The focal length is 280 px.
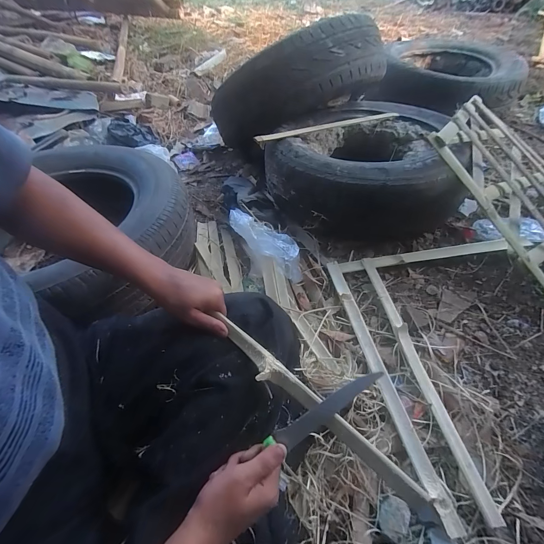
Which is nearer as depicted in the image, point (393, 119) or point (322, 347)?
point (322, 347)

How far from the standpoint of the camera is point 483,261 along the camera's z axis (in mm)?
719

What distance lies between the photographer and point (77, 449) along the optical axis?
1.159 ft

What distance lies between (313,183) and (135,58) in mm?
1731

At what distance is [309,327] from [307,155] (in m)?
0.418

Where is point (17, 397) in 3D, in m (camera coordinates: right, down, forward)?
(-0.218, 0.108, 0.243)

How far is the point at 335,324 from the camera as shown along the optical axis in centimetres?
60.7

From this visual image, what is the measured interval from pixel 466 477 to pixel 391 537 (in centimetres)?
14.3

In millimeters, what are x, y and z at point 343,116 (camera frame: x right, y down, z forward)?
(241, -528, 958)

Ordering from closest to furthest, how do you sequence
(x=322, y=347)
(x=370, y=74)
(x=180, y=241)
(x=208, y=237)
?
(x=322, y=347) < (x=180, y=241) < (x=208, y=237) < (x=370, y=74)

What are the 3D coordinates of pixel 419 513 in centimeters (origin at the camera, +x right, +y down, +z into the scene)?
(21.5, 35.1, 41.2)

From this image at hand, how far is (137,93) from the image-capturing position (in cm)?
145.1

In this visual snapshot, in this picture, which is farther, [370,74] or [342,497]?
[370,74]

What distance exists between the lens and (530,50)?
1751mm

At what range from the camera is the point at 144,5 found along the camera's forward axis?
6.417 ft

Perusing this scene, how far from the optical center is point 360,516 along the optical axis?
0.396 metres

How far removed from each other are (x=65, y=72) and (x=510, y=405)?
2.193 metres

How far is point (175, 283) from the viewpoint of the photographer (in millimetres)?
385

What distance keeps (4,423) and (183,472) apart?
0.183 m

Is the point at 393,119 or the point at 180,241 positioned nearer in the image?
the point at 180,241

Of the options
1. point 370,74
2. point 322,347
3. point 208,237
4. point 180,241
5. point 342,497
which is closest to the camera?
point 342,497

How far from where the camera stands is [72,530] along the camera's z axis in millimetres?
321

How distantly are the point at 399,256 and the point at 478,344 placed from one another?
24.8 centimetres
